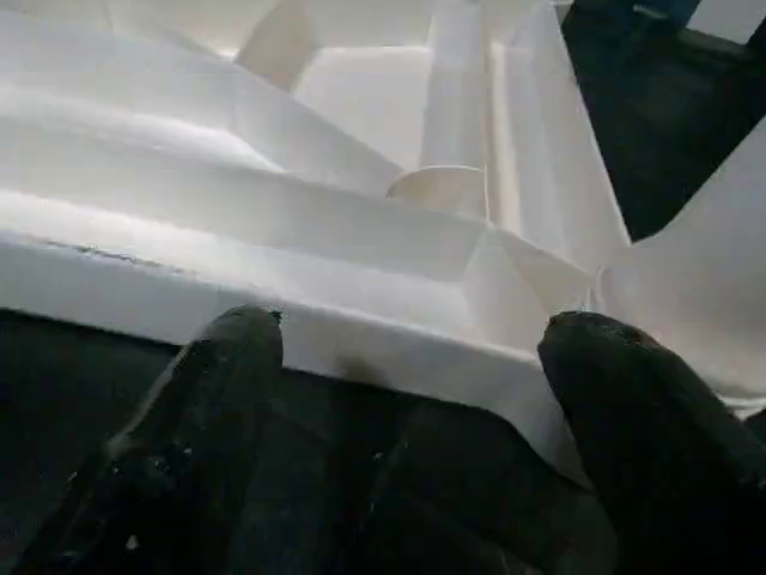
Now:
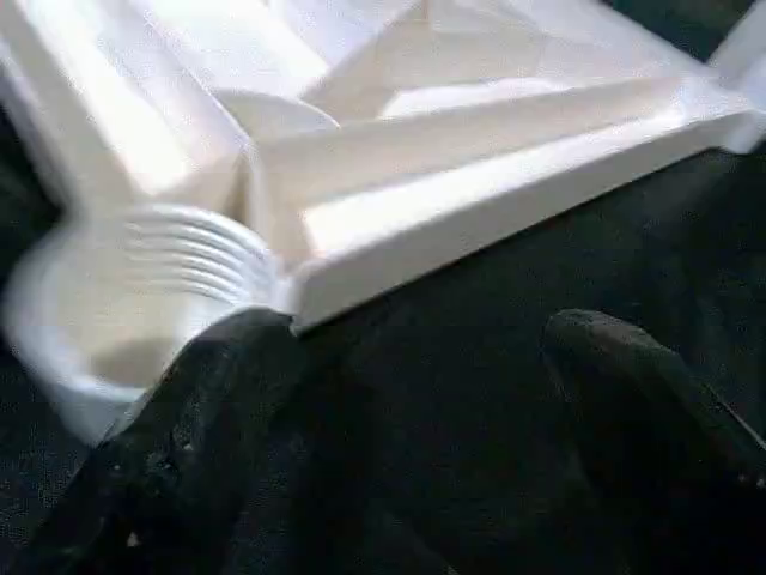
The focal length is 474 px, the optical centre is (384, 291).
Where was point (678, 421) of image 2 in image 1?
on the gripper
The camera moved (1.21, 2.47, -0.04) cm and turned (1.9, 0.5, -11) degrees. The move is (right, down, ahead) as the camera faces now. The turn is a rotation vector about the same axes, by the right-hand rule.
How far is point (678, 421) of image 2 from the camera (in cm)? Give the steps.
Same point in image 1: it moves with the camera, so can't triangulate
Estimated depth ≈ 6.5 cm
